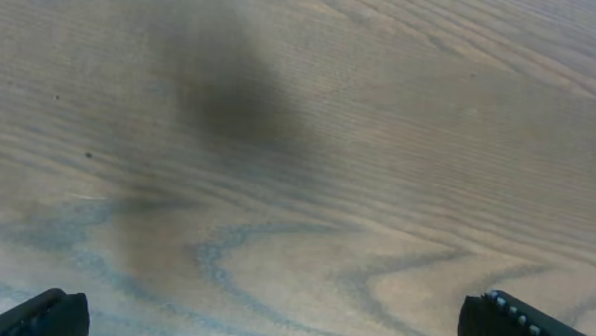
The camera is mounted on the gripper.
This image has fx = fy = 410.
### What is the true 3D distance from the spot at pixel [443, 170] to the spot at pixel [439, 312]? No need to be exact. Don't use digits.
Eleven centimetres

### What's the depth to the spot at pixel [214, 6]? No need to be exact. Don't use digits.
Thirty-two centimetres

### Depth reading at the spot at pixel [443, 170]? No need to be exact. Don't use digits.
Thirty-five centimetres

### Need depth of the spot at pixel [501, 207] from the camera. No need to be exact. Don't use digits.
Thirty-six centimetres

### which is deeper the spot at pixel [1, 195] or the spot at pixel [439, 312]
The spot at pixel [439, 312]

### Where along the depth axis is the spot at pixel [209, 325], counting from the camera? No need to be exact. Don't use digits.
Twenty-six centimetres

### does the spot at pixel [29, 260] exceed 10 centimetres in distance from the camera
Yes

